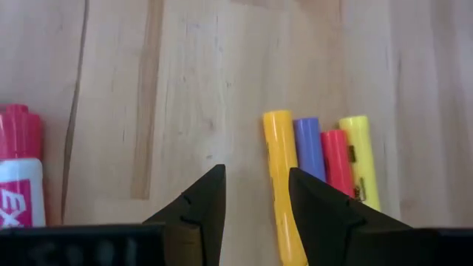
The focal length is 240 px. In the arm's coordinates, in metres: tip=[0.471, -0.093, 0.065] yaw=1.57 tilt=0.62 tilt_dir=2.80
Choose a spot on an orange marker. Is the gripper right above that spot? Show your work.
Orange marker: at (279, 170)
Going straight down, the gripper lands at: (238, 180)
Error right in the image ≈ 0.022 m
Error up in the image ≈ 0.006 m
Image right, in the arm's axes = (cos(yaw), sin(yaw)) = (cos(1.57), sin(1.57)) = (0.001, 1.000)
Image up, in the arm's axes = (-sin(yaw), cos(yaw)) = (-1.000, 0.001)
Move = error right × image right + error up × image up = 0.022 × (0.001, 1.000) + 0.006 × (-1.000, 0.001) = (-0.006, 0.022) m
New position = tip + move = (0.471, -0.093) + (-0.006, 0.022) = (0.465, -0.071) m
Distance to move = √((-0.006)² + 0.022²) = 0.023 m
Lined up (within 0.02 m)? 0.023 ≥ 0.02, so no
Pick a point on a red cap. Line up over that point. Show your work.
Red cap: at (20, 134)
Going straight down, the gripper lands at: (238, 180)
Error right in the image ≈ -0.114 m
Error up in the image ≈ 0.021 m
Image right, in the arm's axes = (cos(yaw), sin(yaw)) = (cos(1.57), sin(1.57)) = (0.001, 1.000)
Image up, in the arm's axes = (-sin(yaw), cos(yaw)) = (-1.000, 0.001)
Move = error right × image right + error up × image up = -0.114 × (0.001, 1.000) + 0.021 × (-1.000, 0.001) = (-0.021, -0.114) m
New position = tip + move = (0.471, -0.093) + (-0.021, -0.114) = (0.450, -0.207) m
Distance to move = √((-0.021)² + (-0.114)²) = 0.116 m
Lined up before the move (within 0.02 m)? 0.116 ≥ 0.02, so no
